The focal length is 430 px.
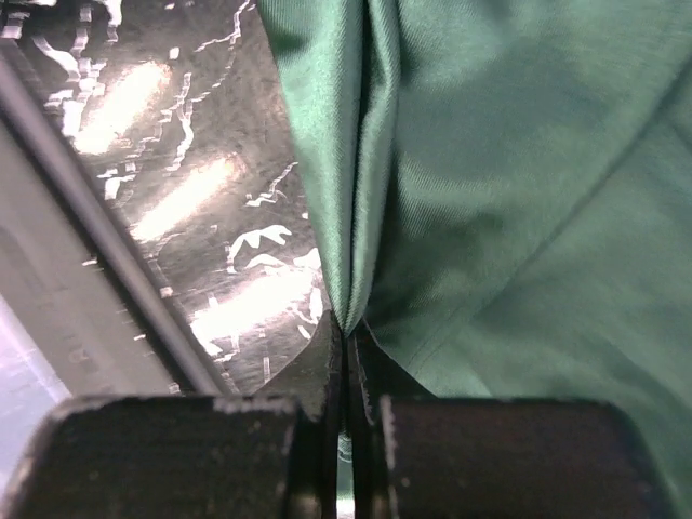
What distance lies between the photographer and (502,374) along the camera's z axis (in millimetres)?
140

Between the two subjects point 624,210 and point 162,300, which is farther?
point 162,300

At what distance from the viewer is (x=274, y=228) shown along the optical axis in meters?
0.169

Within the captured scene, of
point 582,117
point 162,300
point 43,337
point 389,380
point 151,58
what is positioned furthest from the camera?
point 43,337

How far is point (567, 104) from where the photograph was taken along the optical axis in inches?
4.24

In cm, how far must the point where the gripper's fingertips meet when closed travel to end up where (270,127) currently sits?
7.4

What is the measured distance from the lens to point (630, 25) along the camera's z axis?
0.098 m

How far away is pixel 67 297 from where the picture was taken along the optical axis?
0.251 metres

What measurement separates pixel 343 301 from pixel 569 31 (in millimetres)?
90

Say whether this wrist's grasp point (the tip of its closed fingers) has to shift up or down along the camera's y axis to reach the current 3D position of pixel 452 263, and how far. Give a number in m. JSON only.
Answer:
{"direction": "up", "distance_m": 0.020}

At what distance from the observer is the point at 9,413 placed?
35.9 centimetres

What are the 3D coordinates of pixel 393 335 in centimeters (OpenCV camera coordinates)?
(1.5, 2.5, 14.6)

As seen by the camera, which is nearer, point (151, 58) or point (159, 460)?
point (159, 460)

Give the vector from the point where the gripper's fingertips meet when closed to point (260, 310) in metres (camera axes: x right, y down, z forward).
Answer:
(-0.039, 0.002, 0.041)

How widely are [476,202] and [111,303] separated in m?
0.210

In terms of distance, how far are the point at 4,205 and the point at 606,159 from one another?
0.975 feet

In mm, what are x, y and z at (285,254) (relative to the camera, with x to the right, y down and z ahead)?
(-26, -4, 171)

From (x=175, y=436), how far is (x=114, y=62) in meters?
0.189

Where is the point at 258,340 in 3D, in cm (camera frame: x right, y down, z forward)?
(-4.3, 3.5, 19.8)

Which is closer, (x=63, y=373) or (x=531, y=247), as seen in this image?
(x=531, y=247)

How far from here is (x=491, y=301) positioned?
13.3 cm

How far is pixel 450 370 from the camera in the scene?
0.147 meters

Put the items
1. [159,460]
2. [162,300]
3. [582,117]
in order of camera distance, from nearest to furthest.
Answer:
[159,460] → [582,117] → [162,300]

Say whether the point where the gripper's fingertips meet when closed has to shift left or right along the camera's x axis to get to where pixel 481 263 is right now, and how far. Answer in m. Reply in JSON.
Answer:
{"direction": "right", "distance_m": 0.042}

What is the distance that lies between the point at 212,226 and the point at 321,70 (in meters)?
0.094

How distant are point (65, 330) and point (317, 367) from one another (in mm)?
245

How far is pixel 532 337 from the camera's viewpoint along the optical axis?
13.3 cm
